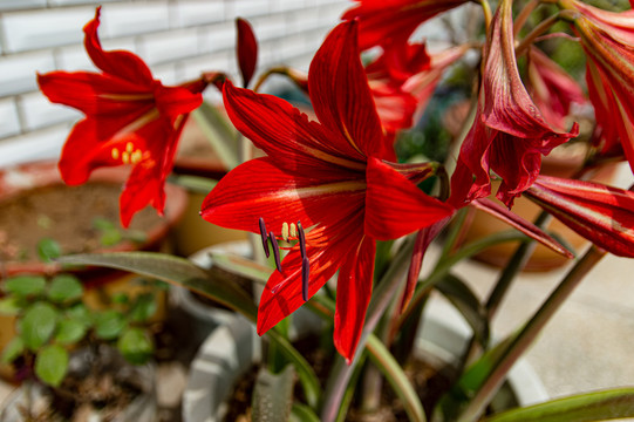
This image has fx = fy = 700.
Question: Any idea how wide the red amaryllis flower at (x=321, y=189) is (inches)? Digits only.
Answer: 5.6

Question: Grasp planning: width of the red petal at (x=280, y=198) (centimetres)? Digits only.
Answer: 3.4

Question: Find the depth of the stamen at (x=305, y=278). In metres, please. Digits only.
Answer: 0.287

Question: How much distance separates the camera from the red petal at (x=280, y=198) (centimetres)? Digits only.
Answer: 31.3

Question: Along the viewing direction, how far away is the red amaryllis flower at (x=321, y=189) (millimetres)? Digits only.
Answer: 319

